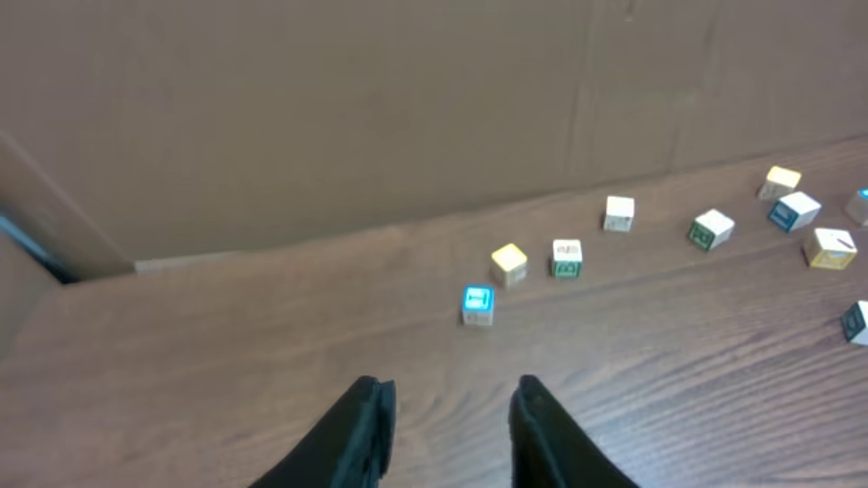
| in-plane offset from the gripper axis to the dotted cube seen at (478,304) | right: 4.4 cm; down: 18.5 cm |
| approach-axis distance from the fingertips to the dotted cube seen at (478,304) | 31.3 cm |
